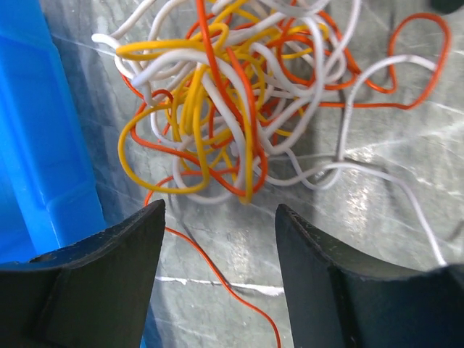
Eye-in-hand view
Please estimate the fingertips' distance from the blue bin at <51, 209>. About 7.7 centimeters from the blue bin at <51, 209>.
